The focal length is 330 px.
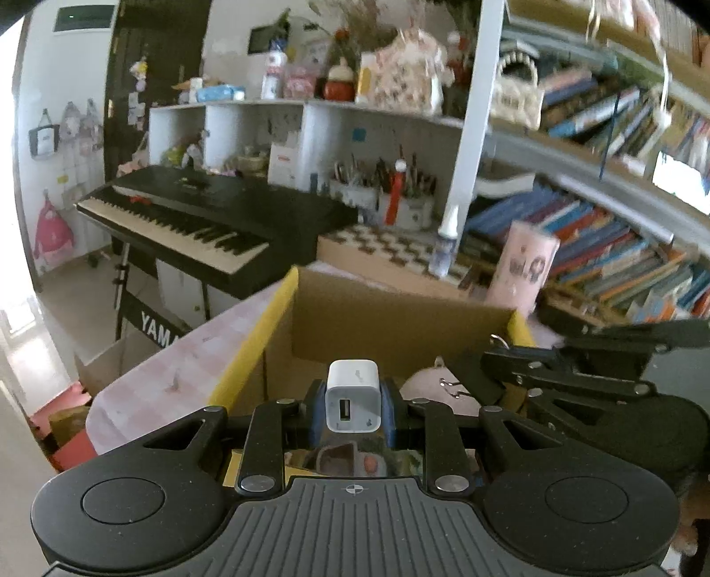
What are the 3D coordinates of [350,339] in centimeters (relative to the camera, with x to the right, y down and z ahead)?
(-0.7, 3.7, 36.0)

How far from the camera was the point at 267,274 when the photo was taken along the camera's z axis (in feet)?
1.818

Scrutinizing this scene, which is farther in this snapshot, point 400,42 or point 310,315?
point 400,42

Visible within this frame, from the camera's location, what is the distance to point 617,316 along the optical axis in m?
0.552

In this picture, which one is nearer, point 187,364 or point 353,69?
point 187,364

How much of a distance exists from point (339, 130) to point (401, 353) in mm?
759

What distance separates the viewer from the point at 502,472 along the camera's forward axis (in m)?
0.063

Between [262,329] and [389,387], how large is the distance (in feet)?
0.481

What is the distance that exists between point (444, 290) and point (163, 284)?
1314 mm

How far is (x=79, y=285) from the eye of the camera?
1.591m

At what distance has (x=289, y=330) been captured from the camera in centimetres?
34.3

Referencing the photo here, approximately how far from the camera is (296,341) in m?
0.371

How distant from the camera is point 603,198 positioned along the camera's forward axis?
49.4 cm

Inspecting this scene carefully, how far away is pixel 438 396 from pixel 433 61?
0.572 metres

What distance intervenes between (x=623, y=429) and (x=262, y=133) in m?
1.259

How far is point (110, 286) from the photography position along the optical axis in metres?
1.645

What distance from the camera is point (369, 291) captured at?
328 millimetres

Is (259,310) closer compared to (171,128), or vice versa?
(259,310)

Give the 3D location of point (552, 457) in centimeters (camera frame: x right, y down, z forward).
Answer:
(4.5, 3.5, 6.1)

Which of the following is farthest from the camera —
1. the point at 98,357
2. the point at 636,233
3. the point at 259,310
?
the point at 98,357

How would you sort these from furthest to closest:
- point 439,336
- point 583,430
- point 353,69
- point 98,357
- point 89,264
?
1. point 89,264
2. point 98,357
3. point 353,69
4. point 439,336
5. point 583,430

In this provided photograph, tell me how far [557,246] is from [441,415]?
1.574 feet

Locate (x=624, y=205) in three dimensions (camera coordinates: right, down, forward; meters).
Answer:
(0.624, -0.235, 0.557)
